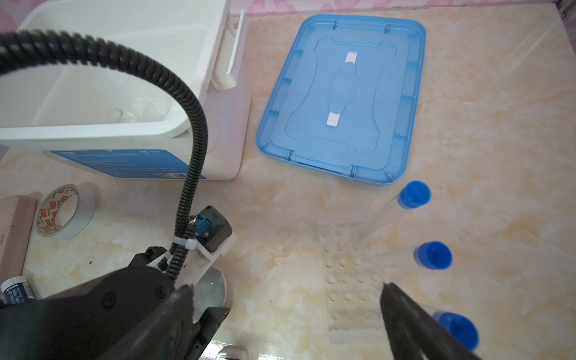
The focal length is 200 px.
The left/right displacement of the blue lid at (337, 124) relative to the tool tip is 9.1 cm to the right.
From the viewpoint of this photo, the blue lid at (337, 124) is 34.6 cm away.
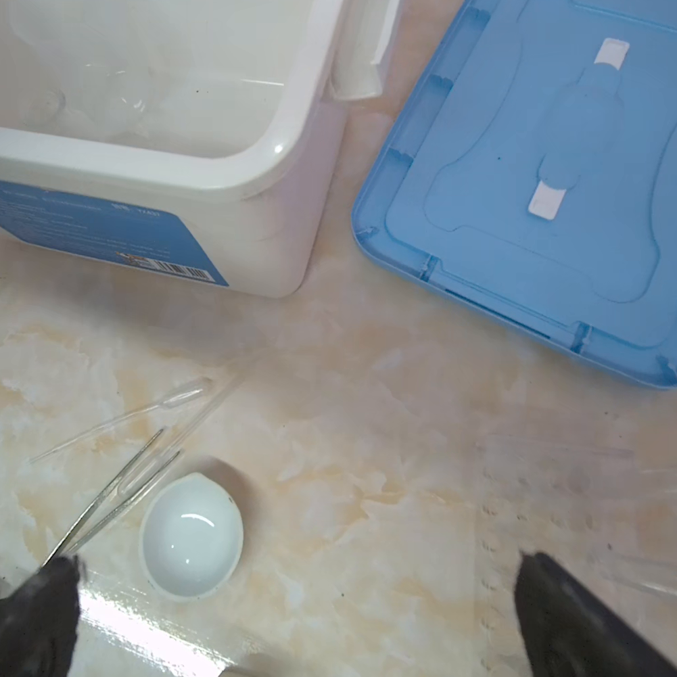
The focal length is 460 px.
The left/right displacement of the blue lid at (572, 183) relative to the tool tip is 20.3 cm to the right.
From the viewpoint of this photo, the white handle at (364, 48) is 19.3 cm away.
